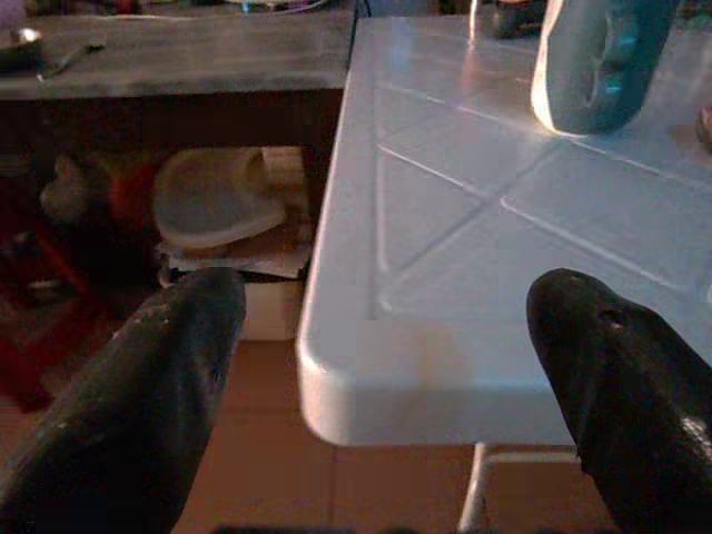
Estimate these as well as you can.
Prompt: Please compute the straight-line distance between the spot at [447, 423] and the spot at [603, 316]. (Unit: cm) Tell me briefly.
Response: That's roughly 11.6 cm.

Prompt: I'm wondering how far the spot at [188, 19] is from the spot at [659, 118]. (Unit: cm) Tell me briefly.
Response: roughly 80.9 cm

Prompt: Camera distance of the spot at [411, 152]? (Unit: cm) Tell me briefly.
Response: Estimated at 33.3 cm.

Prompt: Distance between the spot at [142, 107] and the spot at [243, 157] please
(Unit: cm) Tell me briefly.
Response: Somewhere around 63.2 cm.

